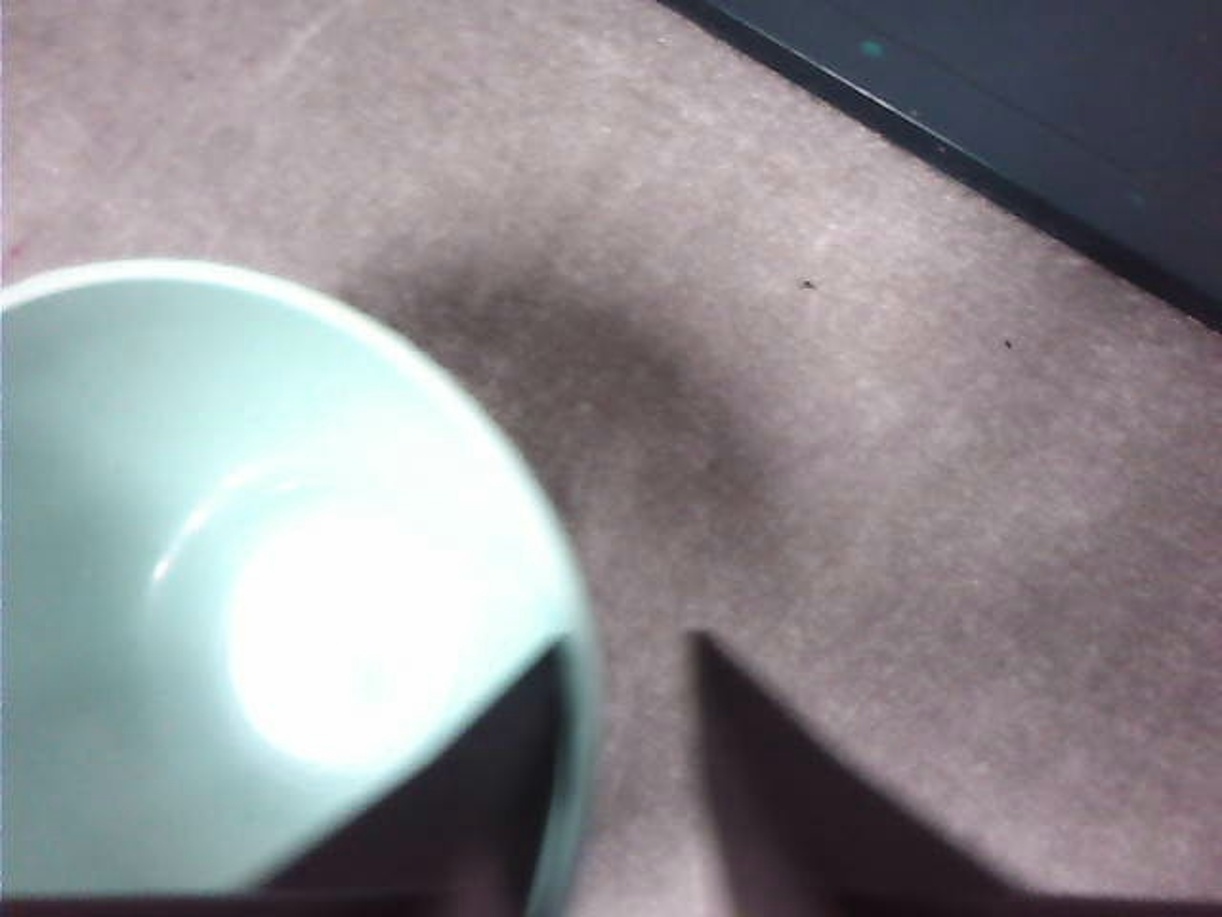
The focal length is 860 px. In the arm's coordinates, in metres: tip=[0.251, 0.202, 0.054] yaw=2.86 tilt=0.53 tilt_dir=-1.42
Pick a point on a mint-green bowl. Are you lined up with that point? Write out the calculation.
Mint-green bowl: pixel (287, 562)
Where the gripper would land: (669, 641)
Gap right in the picture ≈ -0.072 m
Gap up in the picture ≈ 0.012 m
Picture right, in the arm's axes = (cos(yaw), sin(yaw)) = (cos(2.86), sin(2.86)) = (-0.961, 0.278)
Picture up, in the arm's axes = (-sin(yaw), cos(yaw)) = (-0.278, -0.961)
Move = gap right × picture right + gap up × picture up = -0.072 × (-0.961, 0.278) + 0.012 × (-0.278, -0.961) = (0.066, -0.032) m
Target = tip + move = (0.251, 0.202) + (0.066, -0.032) = (0.317, 0.170) m
Distance to move = √(0.066² + (-0.032)²) = 0.073 m
Lined up (within 0.02 m)? 0.073 ≥ 0.02, so no
